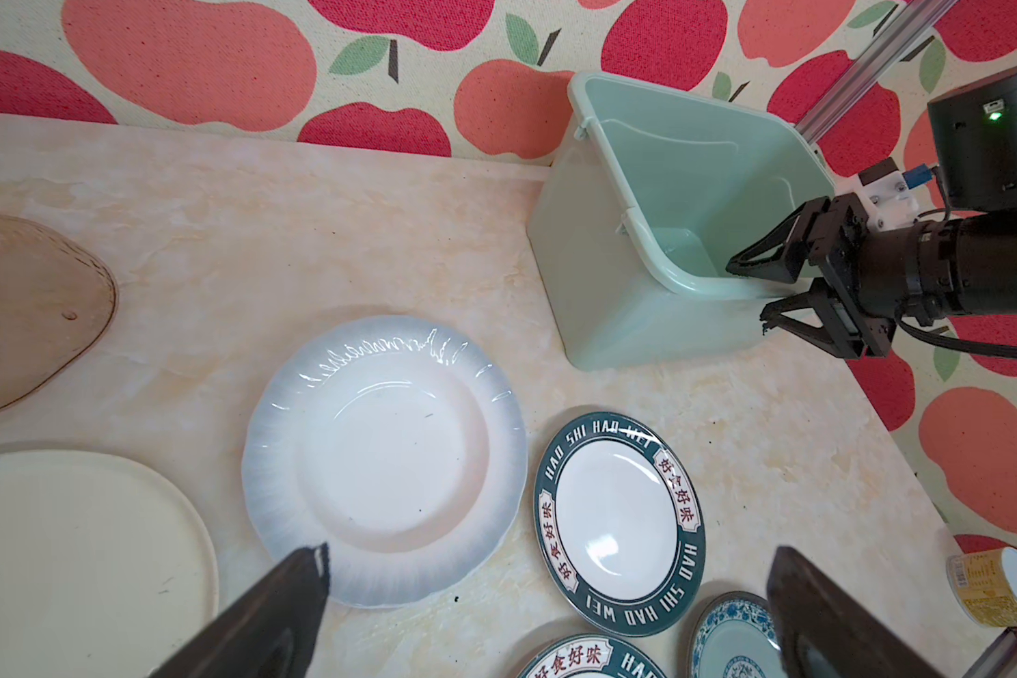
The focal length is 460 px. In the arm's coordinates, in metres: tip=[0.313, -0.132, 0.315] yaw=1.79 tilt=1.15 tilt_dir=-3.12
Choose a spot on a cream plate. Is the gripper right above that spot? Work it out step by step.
Cream plate: pixel (42, 559)
Going straight down, the gripper lands at: (374, 639)
Offset right in the picture ≈ -0.200 m
Offset up in the picture ≈ 0.033 m
Picture right, in the arm's axes = (cos(yaw), sin(yaw)) = (cos(1.79), sin(1.79)) = (-0.217, 0.976)
Picture up, in the arm's axes = (-sin(yaw), cos(yaw)) = (-0.976, -0.217)
Move = offset right · picture right + offset up · picture up = -0.200 · (-0.217, 0.976) + 0.033 · (-0.976, -0.217) = (0.011, -0.202) m
Target = tip + move = (0.313, -0.132) + (0.011, -0.202) = (0.324, -0.334) m
Distance to move = √(0.011² + (-0.202)²) = 0.202 m
Lined up (within 0.02 m)? 0.202 ≥ 0.02, so no
